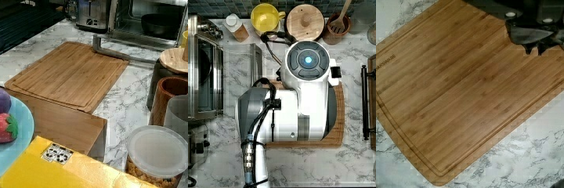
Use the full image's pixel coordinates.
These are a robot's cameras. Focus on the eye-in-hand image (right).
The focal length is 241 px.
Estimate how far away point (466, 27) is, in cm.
48.5
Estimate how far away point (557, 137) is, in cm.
46.1
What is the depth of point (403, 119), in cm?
45.8
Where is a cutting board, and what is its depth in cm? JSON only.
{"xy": [460, 90], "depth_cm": 46.2}
